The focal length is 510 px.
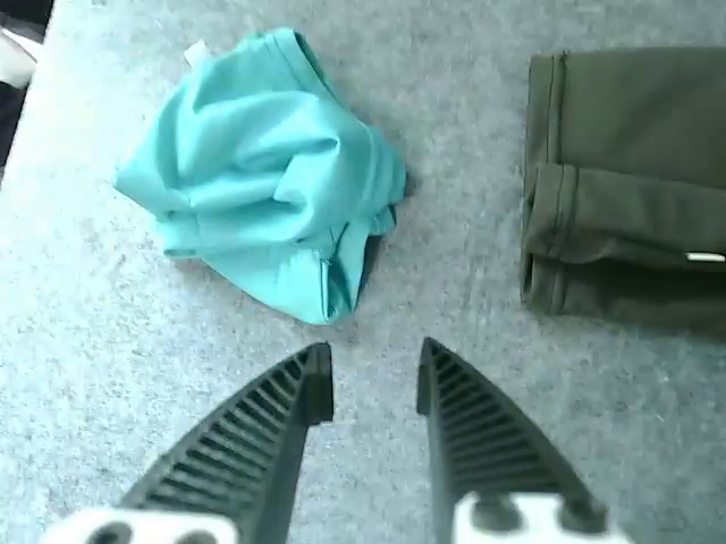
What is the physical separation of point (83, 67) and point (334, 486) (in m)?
0.365

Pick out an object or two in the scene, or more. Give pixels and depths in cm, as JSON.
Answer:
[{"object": "crumpled teal shirt", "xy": [260, 171], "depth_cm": 29.8}]

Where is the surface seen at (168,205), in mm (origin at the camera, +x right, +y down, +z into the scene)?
(-111, -39, 296)

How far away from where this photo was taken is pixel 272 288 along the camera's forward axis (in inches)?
12.27

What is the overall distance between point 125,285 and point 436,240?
219mm

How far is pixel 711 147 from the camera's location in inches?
10.89

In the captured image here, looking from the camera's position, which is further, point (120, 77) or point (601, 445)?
point (120, 77)

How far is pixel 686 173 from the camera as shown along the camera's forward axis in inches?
10.88

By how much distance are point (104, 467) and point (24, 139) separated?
0.860 ft

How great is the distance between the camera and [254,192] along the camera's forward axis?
292 millimetres

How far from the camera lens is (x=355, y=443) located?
0.303 metres

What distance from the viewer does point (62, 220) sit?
38.3 centimetres

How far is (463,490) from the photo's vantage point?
84 mm

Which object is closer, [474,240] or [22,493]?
[474,240]

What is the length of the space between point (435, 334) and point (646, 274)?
11.4 cm

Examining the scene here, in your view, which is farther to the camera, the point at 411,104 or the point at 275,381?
the point at 411,104

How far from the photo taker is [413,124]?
324mm

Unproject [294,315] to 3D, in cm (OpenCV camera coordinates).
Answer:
(-4.0, 2.5, 30.6)
